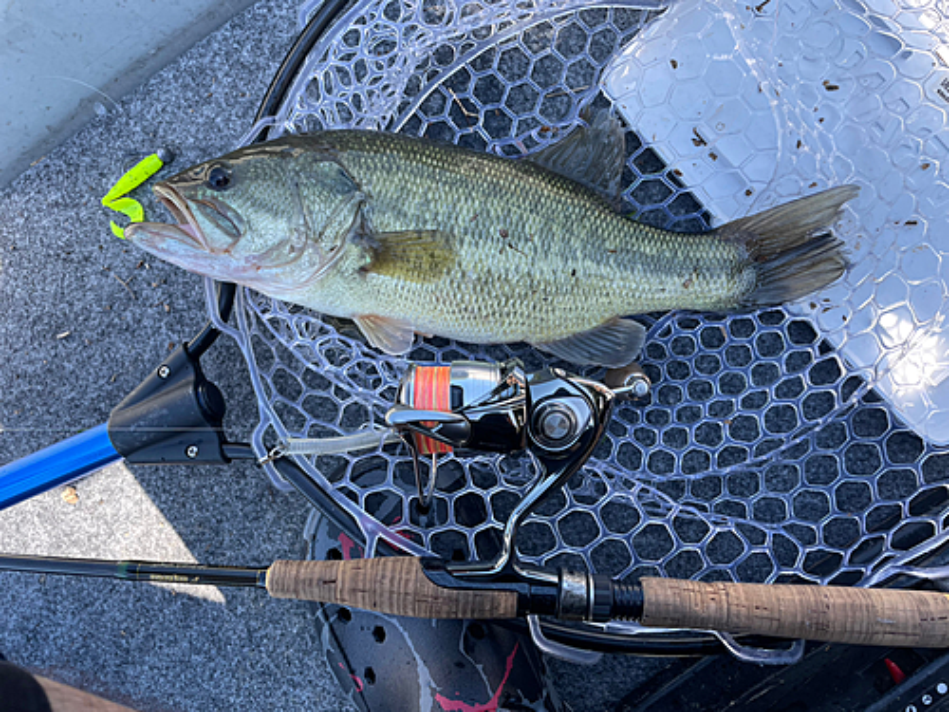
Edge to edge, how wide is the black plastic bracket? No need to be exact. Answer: The width across the black plastic bracket works out to 54 millimetres.
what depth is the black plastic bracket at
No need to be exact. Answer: The depth at the black plastic bracket is 376 millimetres.
